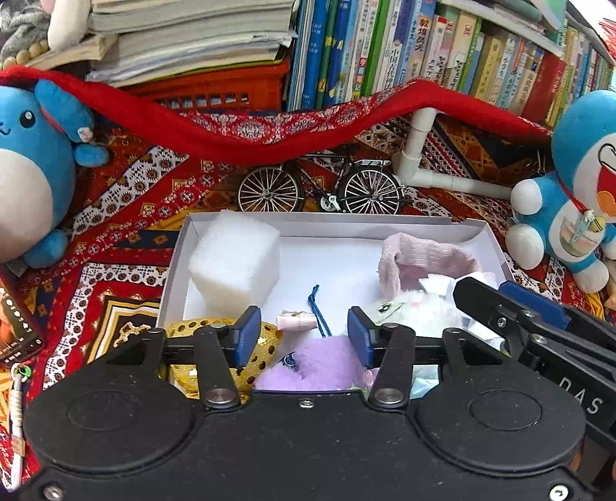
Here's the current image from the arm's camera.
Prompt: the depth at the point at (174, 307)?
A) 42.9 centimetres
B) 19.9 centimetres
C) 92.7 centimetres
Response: B

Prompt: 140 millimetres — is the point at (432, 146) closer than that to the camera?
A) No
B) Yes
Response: A

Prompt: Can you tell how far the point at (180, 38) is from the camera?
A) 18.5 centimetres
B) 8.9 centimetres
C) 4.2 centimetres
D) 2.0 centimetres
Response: A

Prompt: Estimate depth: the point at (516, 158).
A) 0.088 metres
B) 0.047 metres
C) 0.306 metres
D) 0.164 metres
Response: C

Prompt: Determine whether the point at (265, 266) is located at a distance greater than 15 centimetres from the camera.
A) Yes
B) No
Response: A

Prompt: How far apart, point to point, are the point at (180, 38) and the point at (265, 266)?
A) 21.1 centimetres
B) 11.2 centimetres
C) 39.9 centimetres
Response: A

